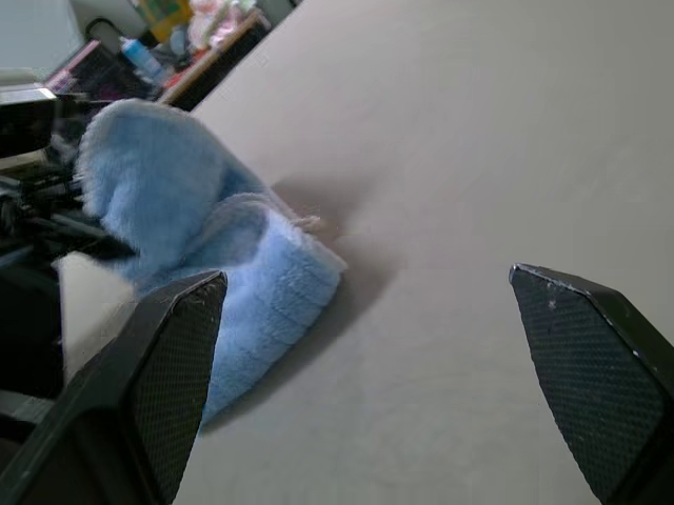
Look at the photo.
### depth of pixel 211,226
In this image, the depth of pixel 211,226 is roughly 22.8 centimeters.

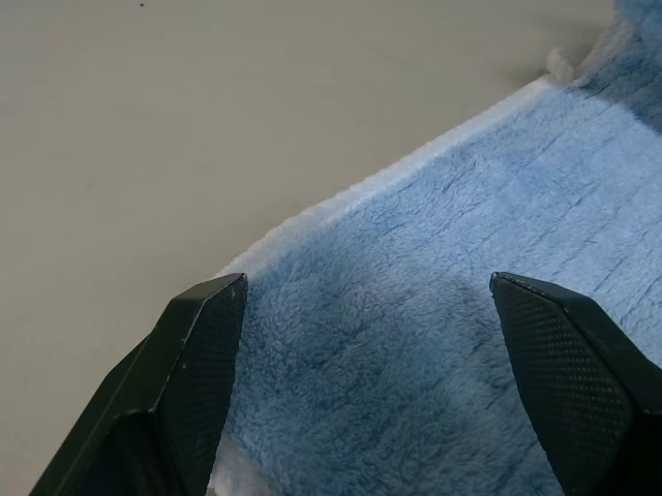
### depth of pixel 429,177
In this image, the depth of pixel 429,177 is roughly 12.9 centimeters.

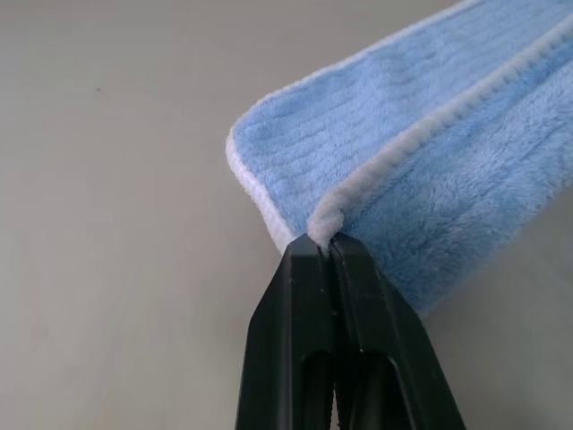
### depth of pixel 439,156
In this image, the depth of pixel 439,156 is roughly 11.1 centimeters.

